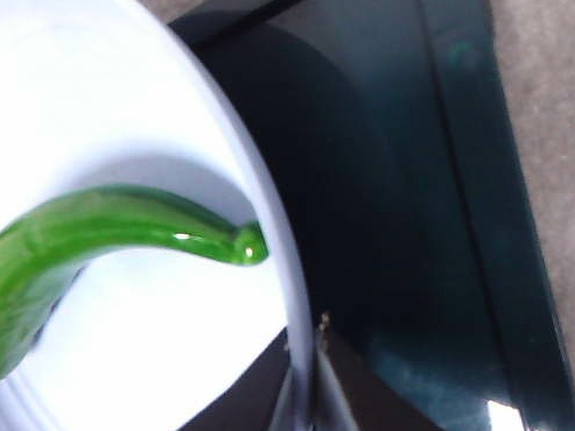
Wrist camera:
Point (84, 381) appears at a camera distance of 20 cm.
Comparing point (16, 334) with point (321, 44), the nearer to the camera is point (321, 44).
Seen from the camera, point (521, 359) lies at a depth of 12 cm.
